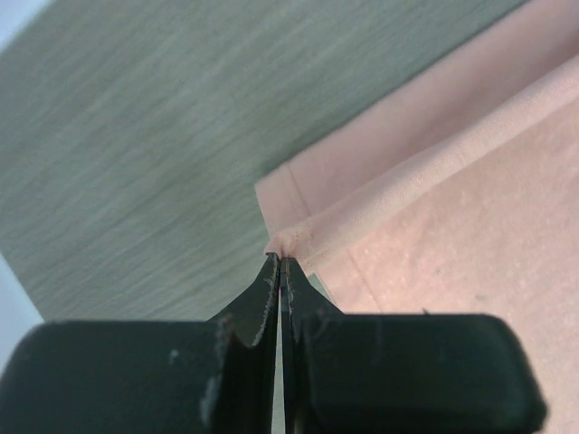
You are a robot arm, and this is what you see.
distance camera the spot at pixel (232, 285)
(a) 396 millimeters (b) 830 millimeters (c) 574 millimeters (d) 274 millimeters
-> d
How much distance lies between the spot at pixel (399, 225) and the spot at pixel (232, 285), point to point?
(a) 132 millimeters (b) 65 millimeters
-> a
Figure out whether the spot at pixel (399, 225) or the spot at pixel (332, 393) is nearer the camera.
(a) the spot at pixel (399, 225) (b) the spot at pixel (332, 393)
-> b
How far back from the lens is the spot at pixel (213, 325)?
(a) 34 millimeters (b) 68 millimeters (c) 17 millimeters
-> a
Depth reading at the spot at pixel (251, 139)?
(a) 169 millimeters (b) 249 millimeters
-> b
